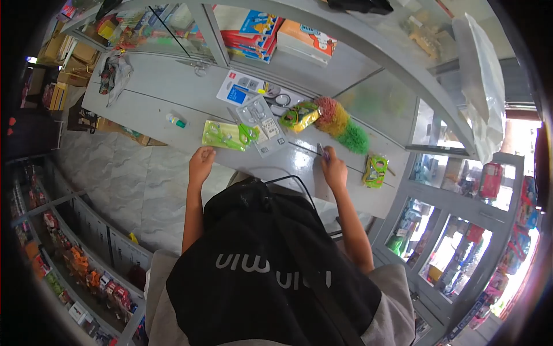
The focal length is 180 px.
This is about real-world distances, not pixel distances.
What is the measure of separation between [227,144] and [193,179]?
16.8cm

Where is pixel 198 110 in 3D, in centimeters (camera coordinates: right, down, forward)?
(-25.1, -18.2, 49.8)

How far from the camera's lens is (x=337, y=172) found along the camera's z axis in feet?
1.488

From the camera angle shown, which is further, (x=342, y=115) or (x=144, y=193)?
(x=144, y=193)

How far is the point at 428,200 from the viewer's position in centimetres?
106.3

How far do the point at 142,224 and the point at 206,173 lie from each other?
5.345 ft

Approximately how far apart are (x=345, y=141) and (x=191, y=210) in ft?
1.554

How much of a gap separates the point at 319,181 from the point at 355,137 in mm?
185

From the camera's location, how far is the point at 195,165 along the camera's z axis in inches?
15.77

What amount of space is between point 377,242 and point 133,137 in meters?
2.063

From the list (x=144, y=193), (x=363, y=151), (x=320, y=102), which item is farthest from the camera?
(x=144, y=193)

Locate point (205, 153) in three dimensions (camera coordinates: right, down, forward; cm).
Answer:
(-20.2, -4.1, 45.8)

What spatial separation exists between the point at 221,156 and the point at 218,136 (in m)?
0.064

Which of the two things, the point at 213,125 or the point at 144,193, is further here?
the point at 144,193

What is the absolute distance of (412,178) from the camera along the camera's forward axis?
3.872 feet

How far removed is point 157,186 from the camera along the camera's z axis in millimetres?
1275

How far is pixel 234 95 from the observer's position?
0.502 m

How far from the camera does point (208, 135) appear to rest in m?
0.496

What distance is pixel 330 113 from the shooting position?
467 mm

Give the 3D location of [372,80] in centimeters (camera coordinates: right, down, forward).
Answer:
(32.8, -30.8, 50.2)

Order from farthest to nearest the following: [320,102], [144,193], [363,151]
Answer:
[144,193]
[363,151]
[320,102]

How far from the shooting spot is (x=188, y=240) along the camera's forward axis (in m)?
0.327
